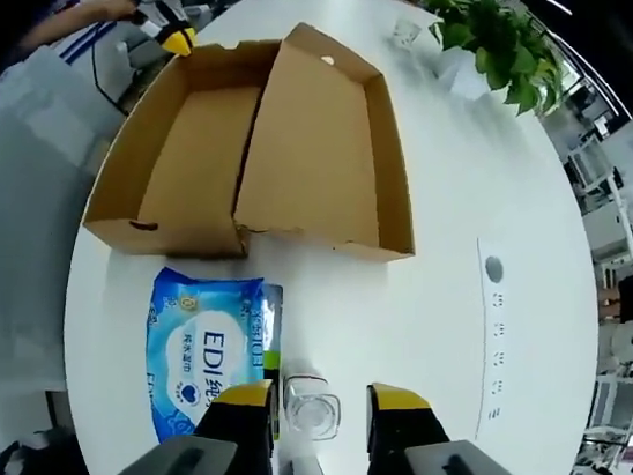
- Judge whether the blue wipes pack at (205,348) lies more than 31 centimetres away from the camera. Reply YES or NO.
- NO.
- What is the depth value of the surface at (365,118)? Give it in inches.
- 12.1 inches.
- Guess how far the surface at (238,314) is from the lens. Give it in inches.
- 7.4 inches.
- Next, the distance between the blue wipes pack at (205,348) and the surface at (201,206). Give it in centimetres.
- 15.3 centimetres.
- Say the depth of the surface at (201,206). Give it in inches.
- 9.9 inches.
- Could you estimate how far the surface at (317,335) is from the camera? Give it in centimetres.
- 22.4 centimetres.
